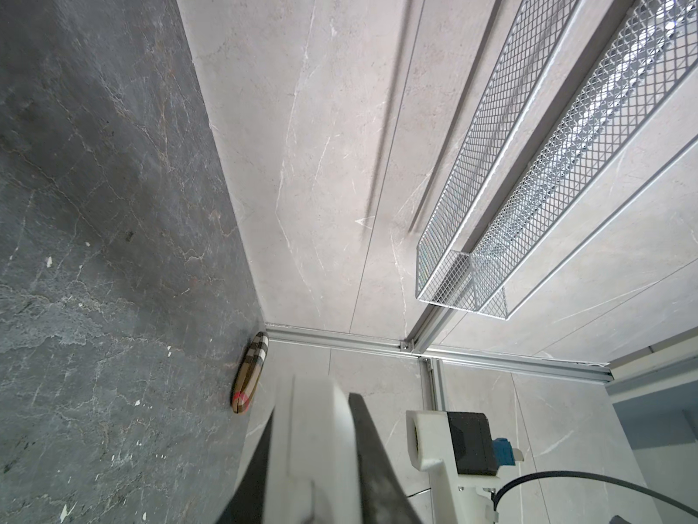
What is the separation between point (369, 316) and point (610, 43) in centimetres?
60.2

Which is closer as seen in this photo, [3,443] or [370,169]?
[3,443]

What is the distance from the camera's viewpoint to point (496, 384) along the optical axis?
85.8cm

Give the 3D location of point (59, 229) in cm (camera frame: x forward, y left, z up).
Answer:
(15.5, 17.0, 1.7)

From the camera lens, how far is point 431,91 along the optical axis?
0.328m

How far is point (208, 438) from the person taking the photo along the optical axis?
1.415 ft

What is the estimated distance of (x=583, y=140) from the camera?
0.335 metres

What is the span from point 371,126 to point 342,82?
0.201 feet

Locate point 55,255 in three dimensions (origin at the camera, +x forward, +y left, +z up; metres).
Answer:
(0.155, 0.172, 0.003)

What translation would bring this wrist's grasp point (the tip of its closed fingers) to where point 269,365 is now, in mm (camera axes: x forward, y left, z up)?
(709, 215, -218)

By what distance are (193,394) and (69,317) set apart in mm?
232

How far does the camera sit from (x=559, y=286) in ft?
1.976

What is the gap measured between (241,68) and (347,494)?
1.213 feet

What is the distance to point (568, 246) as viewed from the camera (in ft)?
1.677

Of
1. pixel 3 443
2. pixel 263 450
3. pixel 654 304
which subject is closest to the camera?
pixel 263 450

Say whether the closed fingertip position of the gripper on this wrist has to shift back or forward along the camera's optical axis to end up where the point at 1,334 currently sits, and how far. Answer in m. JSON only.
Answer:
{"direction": "forward", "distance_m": 0.036}

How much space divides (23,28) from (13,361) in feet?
0.517

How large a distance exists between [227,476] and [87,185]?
0.567 m

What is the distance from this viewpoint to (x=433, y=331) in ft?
2.430

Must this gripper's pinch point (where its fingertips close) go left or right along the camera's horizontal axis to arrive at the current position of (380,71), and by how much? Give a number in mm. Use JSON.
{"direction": "right", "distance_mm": 43}

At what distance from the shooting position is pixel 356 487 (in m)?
0.061

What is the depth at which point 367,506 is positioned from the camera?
2.57 inches

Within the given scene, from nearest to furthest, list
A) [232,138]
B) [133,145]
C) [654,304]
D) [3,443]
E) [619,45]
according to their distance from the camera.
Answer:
[3,443] < [133,145] < [619,45] < [232,138] < [654,304]

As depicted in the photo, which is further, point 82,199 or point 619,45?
point 619,45

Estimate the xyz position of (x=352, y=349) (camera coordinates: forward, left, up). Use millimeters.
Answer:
(861, -3, -233)

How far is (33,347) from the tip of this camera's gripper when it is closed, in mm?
175

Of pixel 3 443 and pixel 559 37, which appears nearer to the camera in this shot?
pixel 3 443
